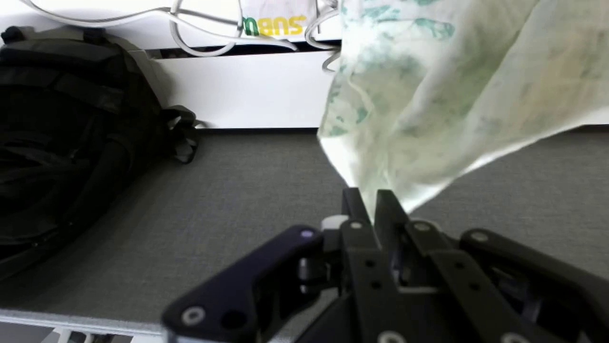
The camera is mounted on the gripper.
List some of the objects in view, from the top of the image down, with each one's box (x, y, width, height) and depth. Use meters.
- white cable: [304, 10, 35, 40]; 0.551 m
- black backpack: [0, 27, 197, 252]; 0.563 m

